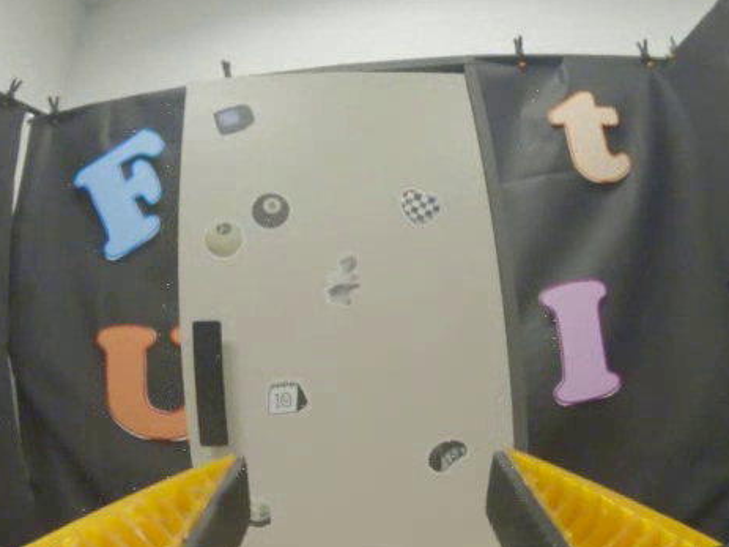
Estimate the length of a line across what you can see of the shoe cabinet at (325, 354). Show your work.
True size: about 33.2 cm
Edges: (221, 365), (506, 336)
Size in the image = sqrt((506 - 221)^2 + (365 - 336)^2) = 286 px
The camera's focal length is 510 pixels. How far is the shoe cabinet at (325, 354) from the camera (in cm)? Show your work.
Distance = focal length * true size / size in the image = 510 * 33.2 / 286 = 59.2 cm
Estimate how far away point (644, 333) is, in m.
0.980
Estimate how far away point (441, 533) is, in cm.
49.7
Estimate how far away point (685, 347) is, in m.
0.944
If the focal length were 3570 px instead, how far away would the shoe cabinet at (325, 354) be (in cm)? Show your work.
Distance = focal length * true size / size in the image = 3570 * 33.2 / 286 = 414.4 cm
